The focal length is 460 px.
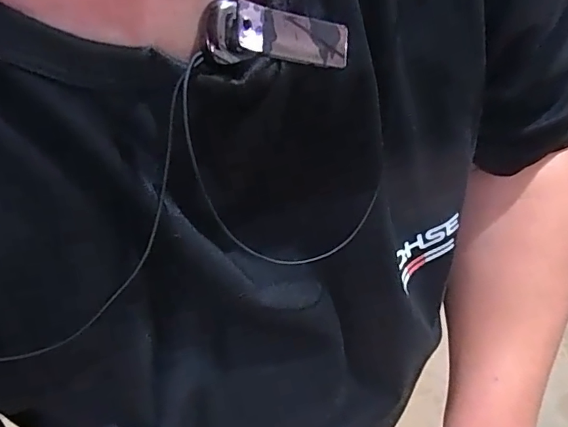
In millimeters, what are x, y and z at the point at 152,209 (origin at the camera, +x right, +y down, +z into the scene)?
(-52, -1, 183)

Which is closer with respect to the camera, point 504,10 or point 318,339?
point 504,10

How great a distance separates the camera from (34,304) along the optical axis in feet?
0.553

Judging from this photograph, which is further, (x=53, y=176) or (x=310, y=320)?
(x=310, y=320)

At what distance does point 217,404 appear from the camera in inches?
9.86

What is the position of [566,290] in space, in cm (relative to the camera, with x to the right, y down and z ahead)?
(20.3, 5.6, 33.9)

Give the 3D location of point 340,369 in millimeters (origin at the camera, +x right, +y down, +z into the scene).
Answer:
(34, 95, 277)

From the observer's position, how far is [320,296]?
10.06 inches

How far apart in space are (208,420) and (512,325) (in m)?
0.221

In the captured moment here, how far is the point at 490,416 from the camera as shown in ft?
1.068

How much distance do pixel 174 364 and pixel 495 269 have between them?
0.239 meters

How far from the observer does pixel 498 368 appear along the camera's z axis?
1.079 ft

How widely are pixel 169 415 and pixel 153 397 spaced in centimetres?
1.7

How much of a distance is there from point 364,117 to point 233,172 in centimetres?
6.2

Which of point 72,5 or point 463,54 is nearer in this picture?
point 72,5

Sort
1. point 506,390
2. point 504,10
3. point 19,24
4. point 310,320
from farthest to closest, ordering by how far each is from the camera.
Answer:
1. point 506,390
2. point 310,320
3. point 504,10
4. point 19,24

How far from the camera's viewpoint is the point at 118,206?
177 mm

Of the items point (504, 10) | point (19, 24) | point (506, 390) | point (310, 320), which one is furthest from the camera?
point (506, 390)

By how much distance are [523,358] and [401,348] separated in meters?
0.107

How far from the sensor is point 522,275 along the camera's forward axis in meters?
0.334

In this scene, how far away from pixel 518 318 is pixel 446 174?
0.140 meters

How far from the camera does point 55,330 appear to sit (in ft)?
0.576

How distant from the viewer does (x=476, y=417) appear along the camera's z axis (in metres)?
0.329
